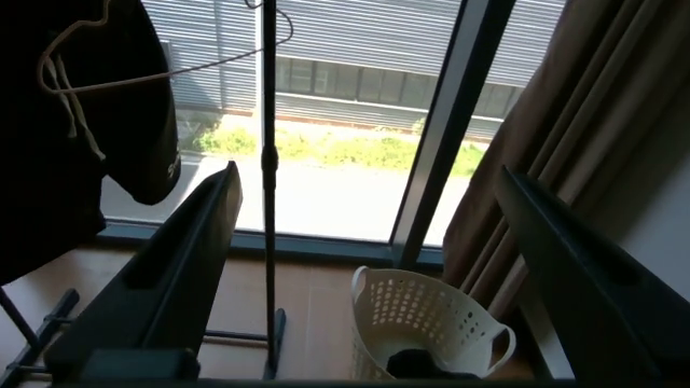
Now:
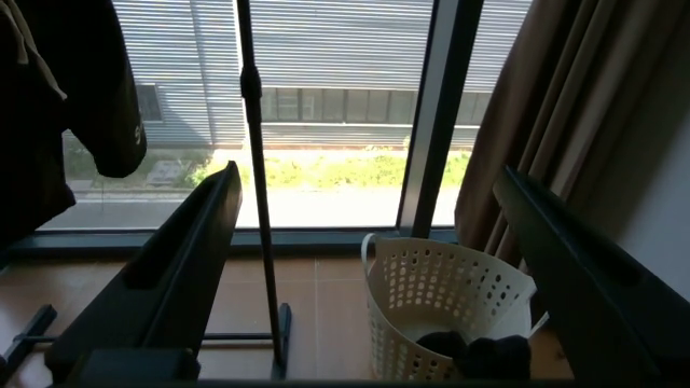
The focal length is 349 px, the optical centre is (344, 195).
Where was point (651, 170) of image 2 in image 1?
[658, 188]
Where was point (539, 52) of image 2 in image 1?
[566, 55]
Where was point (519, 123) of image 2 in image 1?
[533, 124]
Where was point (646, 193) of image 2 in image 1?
[649, 210]
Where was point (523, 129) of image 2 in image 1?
[537, 131]
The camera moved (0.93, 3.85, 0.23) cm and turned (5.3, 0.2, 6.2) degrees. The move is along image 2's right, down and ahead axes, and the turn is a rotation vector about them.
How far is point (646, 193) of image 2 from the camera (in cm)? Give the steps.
In image 1: (649, 210)
Lens distortion: small
With the camera's turn undone = (649, 210) rotated by (-5.3, -0.2, -6.2) degrees = (650, 209)
Parallax in y = 209 − 193 = 16 px
Pixels from centre = 209 − 195 = 14 px
Depth = (focal length × move down − pixels from centre × move ahead) / parallax = (349 × 3.85 − 14 × 0.23) / 16 = (1343.65 − 3.22) / 16 = 1340.43 / 16 = 83.8 cm
